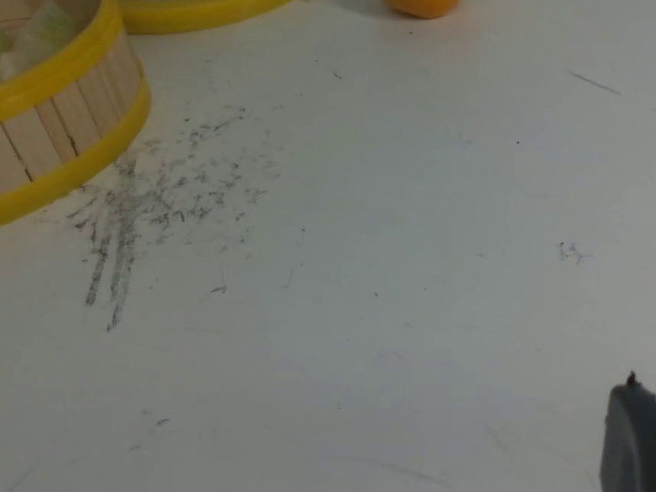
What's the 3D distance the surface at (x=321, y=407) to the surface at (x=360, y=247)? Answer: 3.4 inches
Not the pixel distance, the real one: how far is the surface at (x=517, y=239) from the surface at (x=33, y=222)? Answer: 9.9 inches
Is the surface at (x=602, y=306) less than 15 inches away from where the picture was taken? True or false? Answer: True
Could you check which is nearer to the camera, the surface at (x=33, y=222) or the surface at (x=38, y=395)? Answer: The surface at (x=38, y=395)
